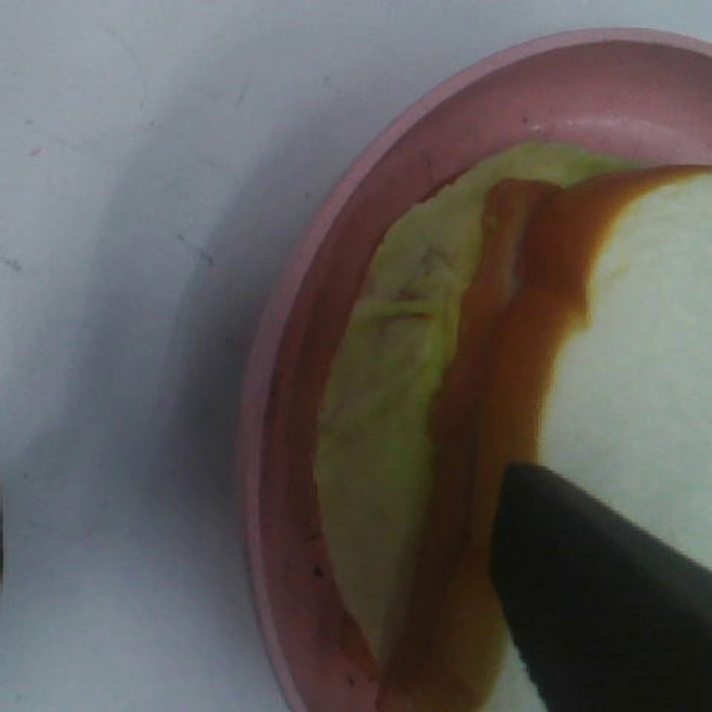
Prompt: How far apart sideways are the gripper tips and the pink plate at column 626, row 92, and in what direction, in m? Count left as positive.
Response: -0.094

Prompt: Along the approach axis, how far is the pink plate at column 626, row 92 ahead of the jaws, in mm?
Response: 87

